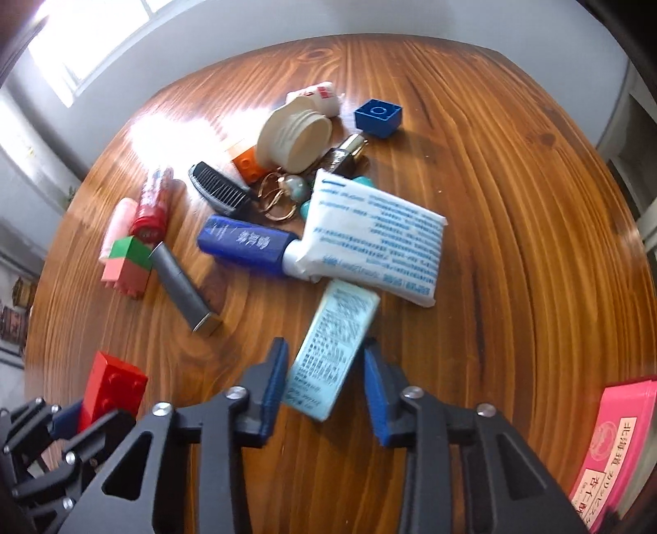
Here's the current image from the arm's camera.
Q1. What's the distance from my viewpoint to the spot at (x=367, y=377)? Answer in mm. Format: JSON
A1. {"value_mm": 102}

Q2. Less than 300 mm between the lens and the spot at (x=283, y=293)? Format: JSON
A2. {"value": true}

Q3. Is the spot at (x=357, y=399) or is the spot at (x=414, y=393) the farther one from the camera? Format: JSON
A3. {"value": "spot at (x=357, y=399)"}

Q4. Could you estimate how far the spot at (x=264, y=209) is from the camera? Answer in mm. Format: JSON
A4. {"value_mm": 169}

Q5. What's the distance from my viewpoint to the spot at (x=299, y=456)? Answer in mm. Format: JSON
A5. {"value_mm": 114}

Q6. Measure the straight-line distance from the spot at (x=264, y=209) to the spot at (x=283, y=293). Answer in mm. Format: JSON
A6. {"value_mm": 62}

Q7. Checking: how far is the spot at (x=350, y=431) from my camera right now? Answer in mm. Format: JSON
A7. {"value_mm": 116}

